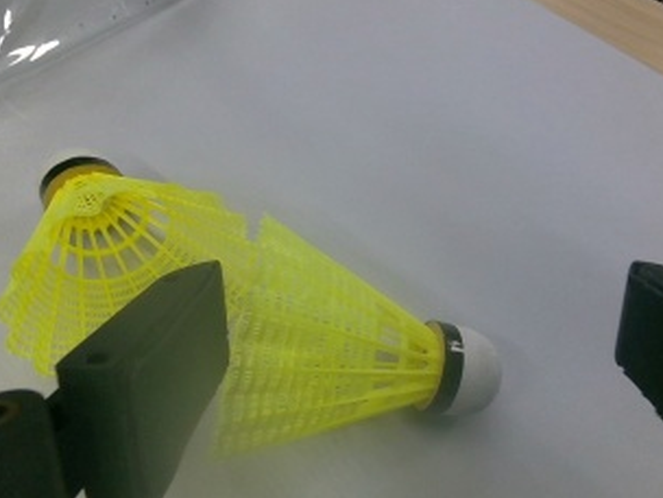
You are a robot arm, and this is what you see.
- What's the depth of the point at (x=360, y=409) in this frame?
- Around 12.8 cm
- What is the true 3D distance from the point at (x=391, y=197) to the point at (x=195, y=119)?
- Around 9.2 cm
- I'm trying to figure out if the point at (x=627, y=234) or the point at (x=179, y=440) is closer to the camera. Which?
- The point at (x=179, y=440)
- Let me know the depth of the point at (x=195, y=119).
- Around 21.0 cm
- How much distance separates the camera from the point at (x=112, y=153)?
- Around 20.0 cm
- how far between the point at (x=360, y=409) and the point at (x=574, y=245)
- Around 10.9 cm
